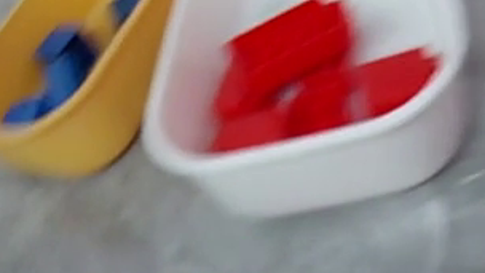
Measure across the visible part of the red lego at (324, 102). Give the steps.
True span ≈ 3.4 cm
Edges: (289, 102), (350, 102)
Span in pixels = 350 - 289 = 61 px
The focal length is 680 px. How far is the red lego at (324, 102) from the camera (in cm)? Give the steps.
Distance from the camera = focal length · true span / span in pixels = 680 · 3.4 / 61 = 37.9 cm
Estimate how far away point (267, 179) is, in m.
0.313
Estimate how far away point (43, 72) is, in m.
0.525
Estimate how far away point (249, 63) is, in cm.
36.1
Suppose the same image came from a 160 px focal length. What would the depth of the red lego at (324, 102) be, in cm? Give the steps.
Distance from the camera = focal length · true span / span in pixels = 160 · 3.4 / 61 = 8.9 cm
